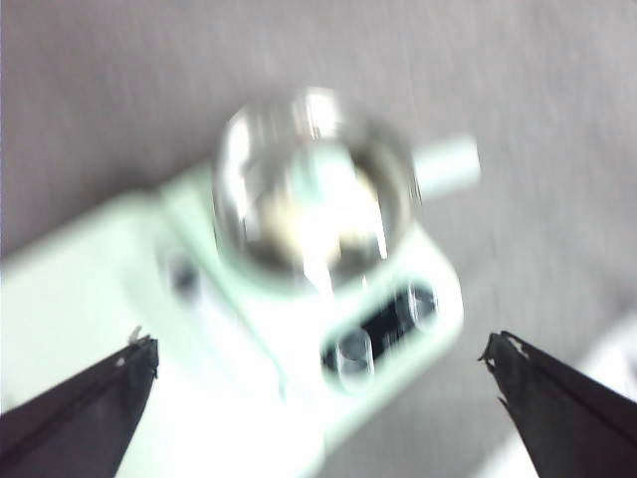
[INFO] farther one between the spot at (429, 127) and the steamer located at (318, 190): the spot at (429, 127)
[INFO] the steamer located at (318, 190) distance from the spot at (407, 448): 28.7 centimetres
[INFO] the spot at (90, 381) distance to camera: 9.5 centimetres
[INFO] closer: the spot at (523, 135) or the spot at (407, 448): the spot at (407, 448)
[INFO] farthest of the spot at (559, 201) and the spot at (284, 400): the spot at (559, 201)
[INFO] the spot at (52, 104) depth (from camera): 45.2 centimetres
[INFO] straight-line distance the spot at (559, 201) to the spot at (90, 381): 57.2 centimetres
